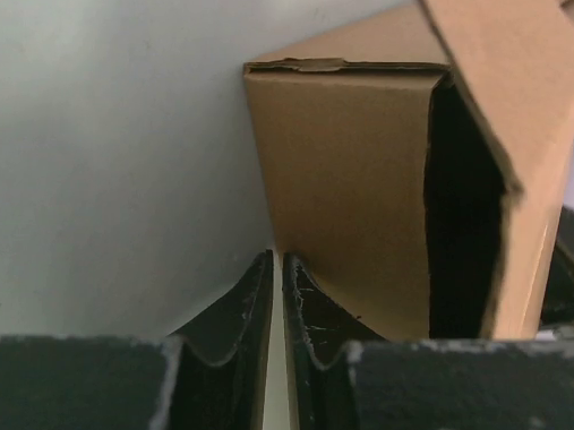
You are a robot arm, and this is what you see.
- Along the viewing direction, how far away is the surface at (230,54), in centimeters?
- Its depth is about 12.4cm.
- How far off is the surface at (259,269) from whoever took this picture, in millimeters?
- The surface at (259,269) sits about 126mm away.
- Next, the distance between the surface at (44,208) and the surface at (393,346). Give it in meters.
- Best guess: 0.085m.
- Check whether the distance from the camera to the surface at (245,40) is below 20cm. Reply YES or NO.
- YES
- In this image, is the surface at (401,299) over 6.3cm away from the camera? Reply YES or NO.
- YES
